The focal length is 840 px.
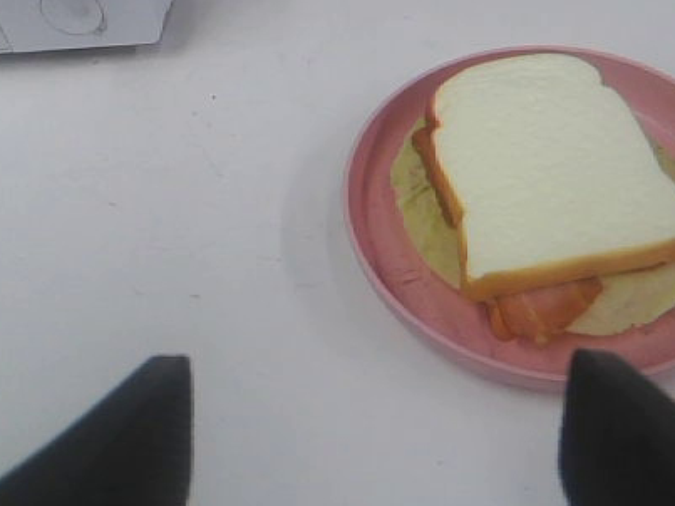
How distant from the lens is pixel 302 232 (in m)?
0.45

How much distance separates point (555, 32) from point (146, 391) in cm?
47.9

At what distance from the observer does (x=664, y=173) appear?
0.39m

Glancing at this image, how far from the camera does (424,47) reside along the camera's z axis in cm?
52.6

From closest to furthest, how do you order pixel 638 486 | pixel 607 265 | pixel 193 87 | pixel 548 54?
pixel 638 486, pixel 607 265, pixel 548 54, pixel 193 87

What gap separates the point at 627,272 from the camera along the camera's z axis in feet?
1.25

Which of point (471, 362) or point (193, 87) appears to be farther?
point (193, 87)

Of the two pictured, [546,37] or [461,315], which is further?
[546,37]

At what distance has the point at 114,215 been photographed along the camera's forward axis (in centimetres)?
46.6

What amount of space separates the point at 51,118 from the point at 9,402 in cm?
18.9

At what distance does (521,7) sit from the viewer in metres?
0.54

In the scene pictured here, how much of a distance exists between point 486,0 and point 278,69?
0.490ft

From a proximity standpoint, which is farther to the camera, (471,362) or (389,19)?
(389,19)

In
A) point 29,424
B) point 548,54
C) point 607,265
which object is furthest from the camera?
point 548,54

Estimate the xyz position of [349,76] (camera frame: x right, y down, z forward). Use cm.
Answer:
(0.7, -11.0, 51.6)

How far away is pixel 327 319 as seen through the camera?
0.41m

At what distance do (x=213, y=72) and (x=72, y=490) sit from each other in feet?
1.53

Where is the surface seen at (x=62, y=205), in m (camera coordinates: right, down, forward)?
(-0.152, -0.027, 0.473)

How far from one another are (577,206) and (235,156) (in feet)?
0.66

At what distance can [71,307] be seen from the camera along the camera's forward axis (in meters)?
0.43

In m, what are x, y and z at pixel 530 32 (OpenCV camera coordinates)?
(0.124, -0.142, 0.527)

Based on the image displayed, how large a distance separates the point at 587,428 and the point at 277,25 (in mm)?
479

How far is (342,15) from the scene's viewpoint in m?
0.55
